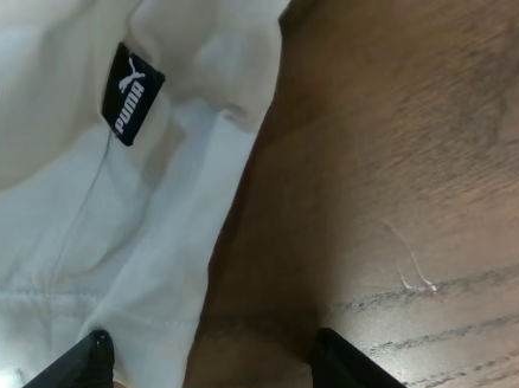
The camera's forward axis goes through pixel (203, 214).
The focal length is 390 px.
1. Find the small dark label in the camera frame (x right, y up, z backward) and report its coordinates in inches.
[-0.6, 1.0, -3.0]
